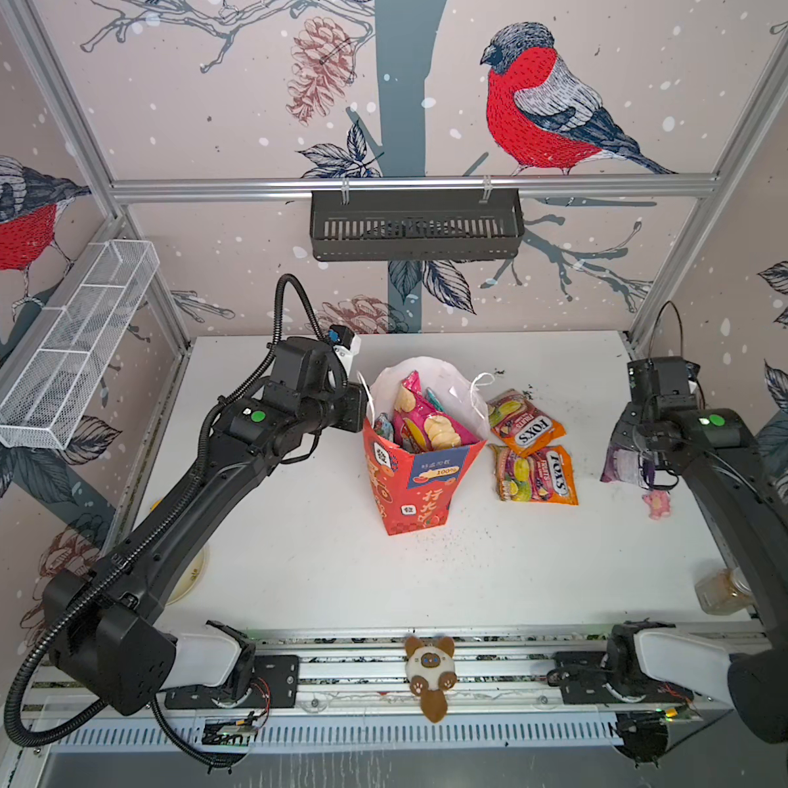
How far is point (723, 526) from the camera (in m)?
0.534
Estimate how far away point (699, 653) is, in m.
0.535
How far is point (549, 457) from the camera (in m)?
0.973
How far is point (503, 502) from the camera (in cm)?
93.3
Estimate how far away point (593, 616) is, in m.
0.813
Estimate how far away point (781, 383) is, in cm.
79.6
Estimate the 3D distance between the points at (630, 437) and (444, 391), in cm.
30.7
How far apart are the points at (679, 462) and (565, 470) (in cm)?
45.3
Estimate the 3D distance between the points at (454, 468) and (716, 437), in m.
0.363
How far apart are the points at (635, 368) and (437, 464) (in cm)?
31.0
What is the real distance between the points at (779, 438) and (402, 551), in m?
0.675
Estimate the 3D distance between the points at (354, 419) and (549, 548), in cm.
48.9
